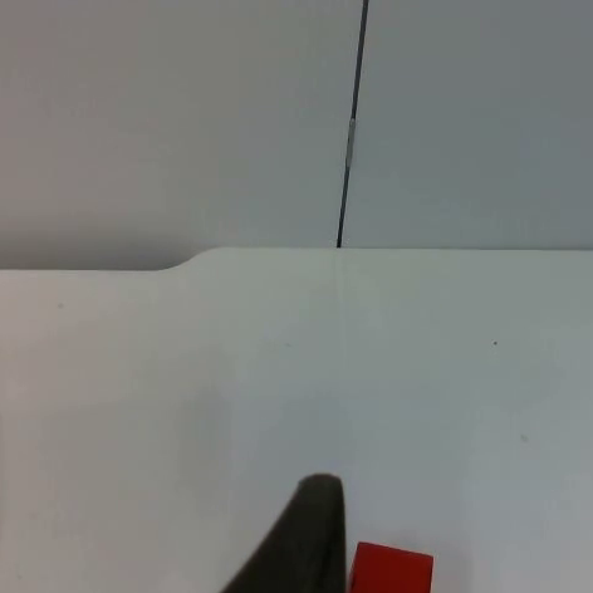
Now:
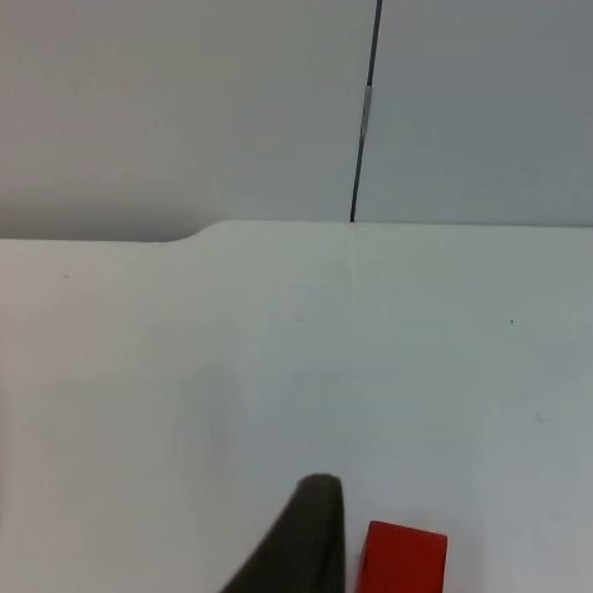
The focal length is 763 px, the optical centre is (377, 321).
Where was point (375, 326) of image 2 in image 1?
[362, 349]
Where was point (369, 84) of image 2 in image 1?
[354, 117]
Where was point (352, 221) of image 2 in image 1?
[339, 247]
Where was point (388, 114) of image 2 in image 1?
[372, 145]
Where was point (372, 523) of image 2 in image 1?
[360, 544]
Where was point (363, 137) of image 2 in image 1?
[349, 167]
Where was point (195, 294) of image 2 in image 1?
[186, 321]
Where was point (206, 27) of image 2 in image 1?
[195, 64]
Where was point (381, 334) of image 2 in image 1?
[368, 358]
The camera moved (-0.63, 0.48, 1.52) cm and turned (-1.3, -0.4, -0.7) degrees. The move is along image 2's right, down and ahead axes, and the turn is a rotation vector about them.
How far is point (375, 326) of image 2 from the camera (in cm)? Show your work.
Same point in image 1: (362, 349)
Lens distortion: small
Without the rotation = (362, 349) rotated by (1.3, 0.4, 0.7) degrees = (367, 332)
Parallax in x = 367 - 375 = -8 px, too small to triangulate
Estimated depth ≈ 62.1 cm
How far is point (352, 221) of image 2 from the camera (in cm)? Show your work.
Same point in image 1: (339, 247)
Lens distortion: small
Without the rotation = (339, 247) rotated by (1.3, 0.4, 0.7) degrees = (345, 229)
Parallax in y = 229 - 221 = 8 px, too small to triangulate
Estimated depth ≈ 69.2 cm
